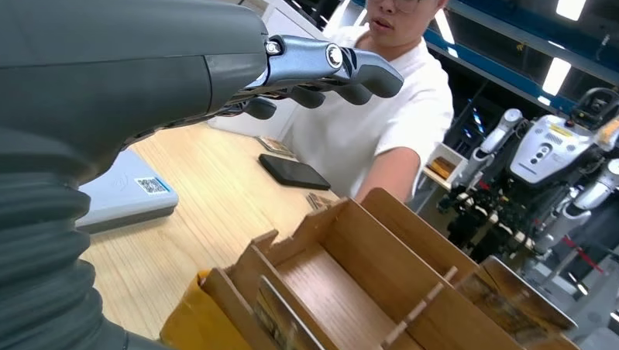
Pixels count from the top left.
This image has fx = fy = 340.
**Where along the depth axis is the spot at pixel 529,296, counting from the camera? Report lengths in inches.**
7.4 inches

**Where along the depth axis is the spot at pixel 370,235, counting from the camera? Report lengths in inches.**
10.6 inches

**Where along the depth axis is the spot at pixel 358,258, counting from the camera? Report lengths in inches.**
11.0 inches

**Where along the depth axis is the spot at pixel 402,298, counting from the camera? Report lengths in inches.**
10.1 inches

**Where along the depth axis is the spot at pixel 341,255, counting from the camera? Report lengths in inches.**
11.3 inches

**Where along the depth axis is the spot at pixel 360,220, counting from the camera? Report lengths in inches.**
10.9 inches

